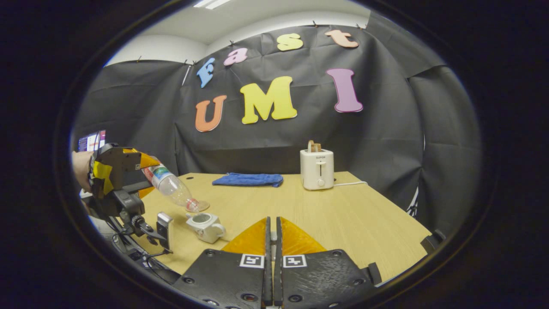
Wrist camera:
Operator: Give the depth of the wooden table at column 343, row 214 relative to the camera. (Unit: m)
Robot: Depth: 0.296 m.
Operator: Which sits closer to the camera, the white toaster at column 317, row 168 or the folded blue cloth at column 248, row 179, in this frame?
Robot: That would be the white toaster.
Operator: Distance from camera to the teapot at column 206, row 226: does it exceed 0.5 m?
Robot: Nope.
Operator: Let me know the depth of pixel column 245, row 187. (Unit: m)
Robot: Its depth is about 0.604 m.
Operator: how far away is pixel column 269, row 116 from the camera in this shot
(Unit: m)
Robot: The depth is 0.763 m.
